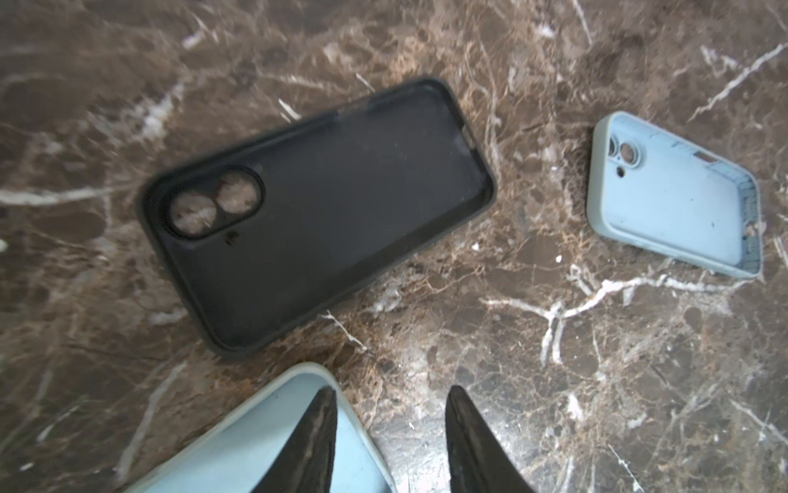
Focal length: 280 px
- If the robot picked up the black case at <373, 177>, which horizontal direction would it need to carry it to reach the light blue silicone phone case at <674, 201>?
= right
- Is the gripper's fingertip position past the light blue silicone phone case at <674, 201> after moving 5.2 cm forward?
= nope
- Is 4 cm forward too short, in the sense that the gripper's fingertips would stop short of the black case at <373, 177>?
= yep
